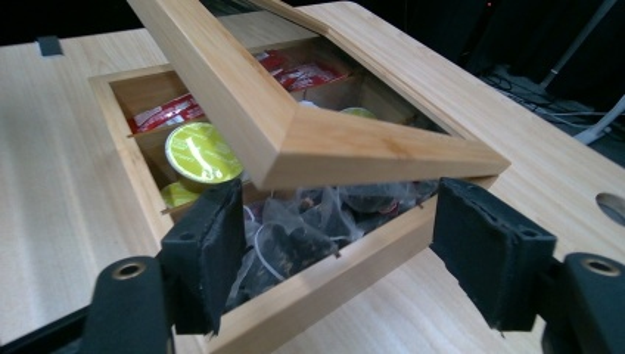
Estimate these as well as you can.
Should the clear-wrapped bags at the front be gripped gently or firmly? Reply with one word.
Gently
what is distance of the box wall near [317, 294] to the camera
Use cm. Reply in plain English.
Its depth is about 16.9 centimeters.
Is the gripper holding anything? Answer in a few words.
No, nothing between its fingers
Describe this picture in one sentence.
A partly open wooden box with dividers sits on a light wood table, holding red packets, round items with yellow-green tops and clear-wrapped bags, with two dark gripper fingers in the foreground.
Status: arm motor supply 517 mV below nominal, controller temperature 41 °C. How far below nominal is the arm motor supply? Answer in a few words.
517 mV
